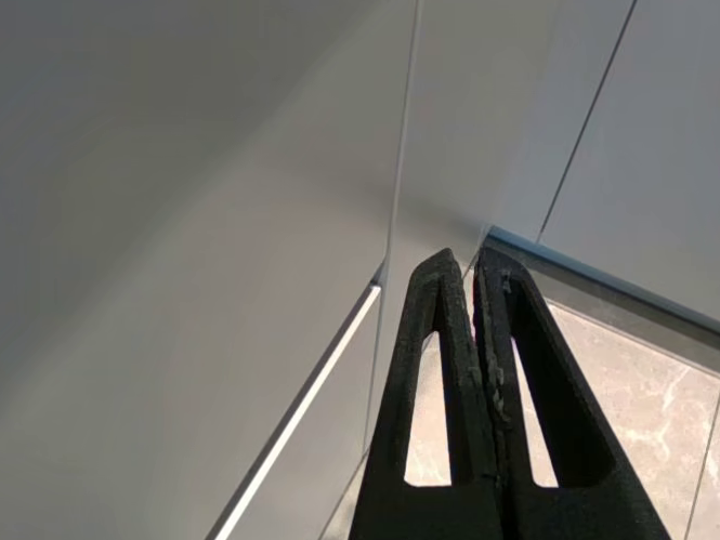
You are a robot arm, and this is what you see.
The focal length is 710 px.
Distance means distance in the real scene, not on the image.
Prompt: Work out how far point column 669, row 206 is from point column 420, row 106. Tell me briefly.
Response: About 49.4 cm, straight-line.

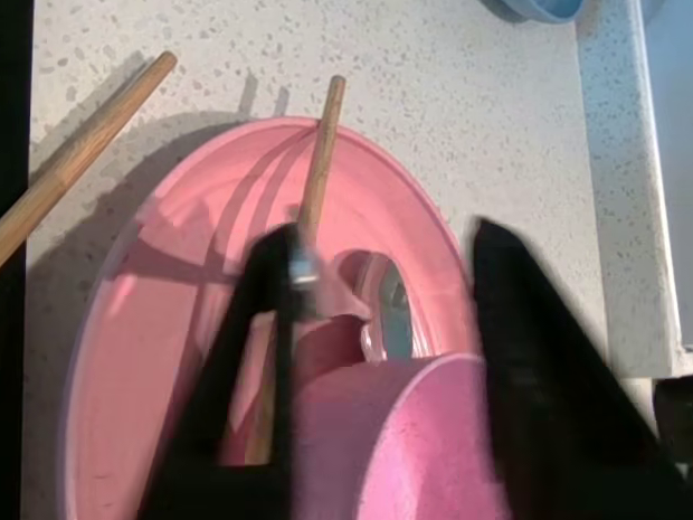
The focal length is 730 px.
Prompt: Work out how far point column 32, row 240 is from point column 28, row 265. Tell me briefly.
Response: About 0.6 cm, straight-line.

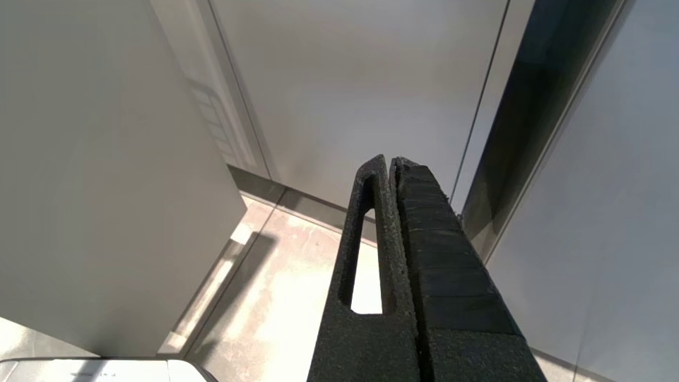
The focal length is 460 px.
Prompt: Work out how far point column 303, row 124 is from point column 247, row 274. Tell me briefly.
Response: About 35.6 cm, straight-line.

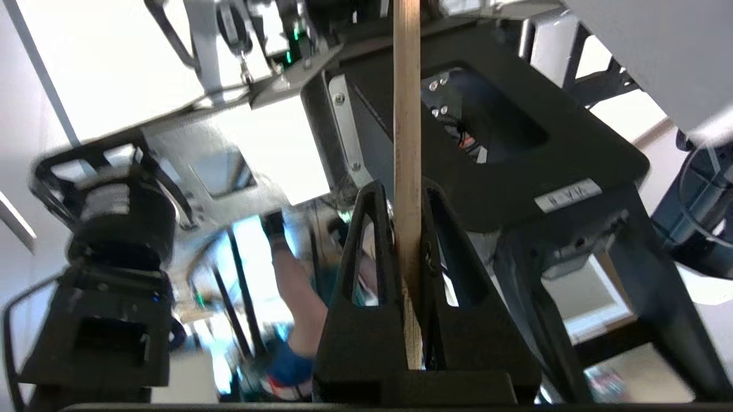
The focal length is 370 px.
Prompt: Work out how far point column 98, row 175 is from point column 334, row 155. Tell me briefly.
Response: About 23.6 cm, straight-line.

